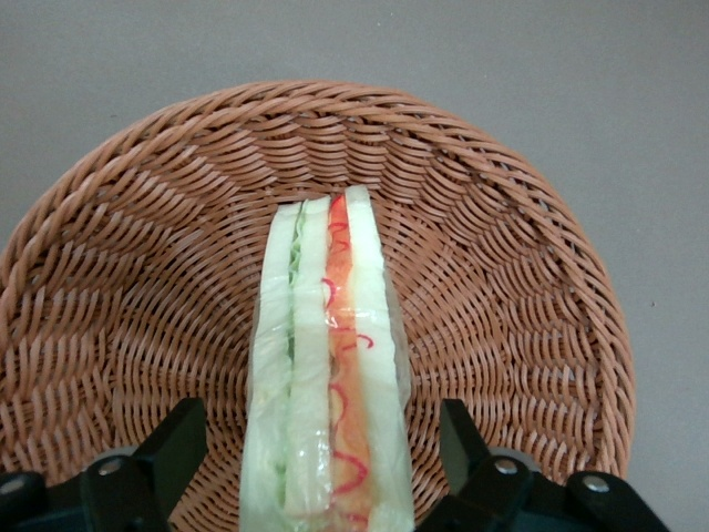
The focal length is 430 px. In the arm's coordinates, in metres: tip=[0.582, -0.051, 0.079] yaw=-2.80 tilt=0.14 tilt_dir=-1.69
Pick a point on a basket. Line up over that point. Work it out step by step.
Basket: at (132, 278)
Spot straight below the gripper: (325, 409)
Error right in the picture: about -0.100 m
Error up in the picture: about 0.048 m
Picture right, in the arm's axes = (cos(yaw), sin(yaw)) = (cos(-2.80), sin(-2.80)) = (-0.942, -0.335)
Picture up, in the arm's axes = (-sin(yaw), cos(yaw)) = (0.335, -0.942)
Move = error right * picture right + error up * picture up = -0.100 * (-0.942, -0.335) + 0.048 * (0.335, -0.942) = (0.110, -0.012) m
New position = tip + move = (0.582, -0.051) + (0.110, -0.012) = (0.692, -0.063) m
Distance to move = sqrt(0.110^2 + (-0.012)^2) = 0.111 m
Lined up already (within 0.02 m)? 0.111 >= 0.02, so no
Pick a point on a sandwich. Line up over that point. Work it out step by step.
Sandwich: at (328, 371)
Spot straight below the gripper: (325, 409)
Error right in the picture: about 0.001 m
Error up in the picture: about 0.022 m
Picture right, in the arm's axes = (cos(yaw), sin(yaw)) = (cos(-2.80), sin(-2.80)) = (-0.942, -0.335)
Picture up, in the arm's axes = (-sin(yaw), cos(yaw)) = (0.335, -0.942)
Move = error right * picture right + error up * picture up = 0.001 * (-0.942, -0.335) + 0.022 * (0.335, -0.942) = (0.006, -0.021) m
New position = tip + move = (0.582, -0.051) + (0.006, -0.021) = (0.588, -0.072) m
Distance to move = sqrt(0.006^2 + (-0.021)^2) = 0.022 m
Lined up already (within 0.02 m)? 0.022 >= 0.02, so no
